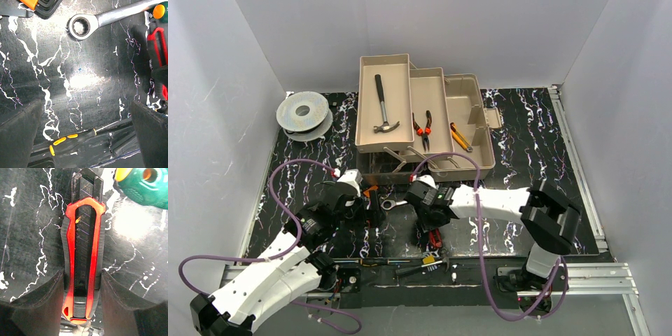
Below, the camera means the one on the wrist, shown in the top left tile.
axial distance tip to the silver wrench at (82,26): 13.4 cm.
